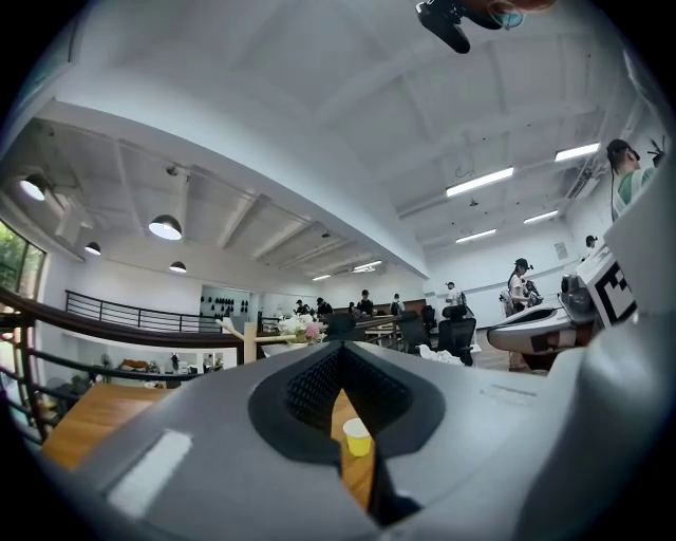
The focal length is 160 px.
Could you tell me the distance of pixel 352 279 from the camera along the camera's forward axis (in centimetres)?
659.1

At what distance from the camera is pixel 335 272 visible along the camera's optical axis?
6537 mm

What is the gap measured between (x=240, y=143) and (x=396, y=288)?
6107mm

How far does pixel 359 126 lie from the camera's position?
1.968 m

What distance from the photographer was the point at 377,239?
2.385 m

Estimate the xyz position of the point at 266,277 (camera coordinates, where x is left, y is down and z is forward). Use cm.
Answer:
(313.6, 53.3, 645.1)

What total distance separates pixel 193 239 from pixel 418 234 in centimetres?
768.8

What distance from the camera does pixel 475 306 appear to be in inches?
166.00

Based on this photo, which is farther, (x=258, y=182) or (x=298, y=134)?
(x=298, y=134)

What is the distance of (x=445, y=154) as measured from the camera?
2.227 metres

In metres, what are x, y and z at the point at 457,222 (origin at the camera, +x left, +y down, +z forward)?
(-3.503, -1.265, 4.015)

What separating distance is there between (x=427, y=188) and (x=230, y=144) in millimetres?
3615

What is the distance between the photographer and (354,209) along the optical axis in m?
2.052

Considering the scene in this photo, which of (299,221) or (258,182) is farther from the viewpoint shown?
(299,221)

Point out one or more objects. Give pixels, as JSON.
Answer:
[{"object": "yellow cup", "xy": [358, 436]}]

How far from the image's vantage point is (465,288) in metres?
4.490

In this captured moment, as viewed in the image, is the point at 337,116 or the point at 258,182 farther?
the point at 337,116

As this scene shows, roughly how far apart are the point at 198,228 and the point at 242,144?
4.720m
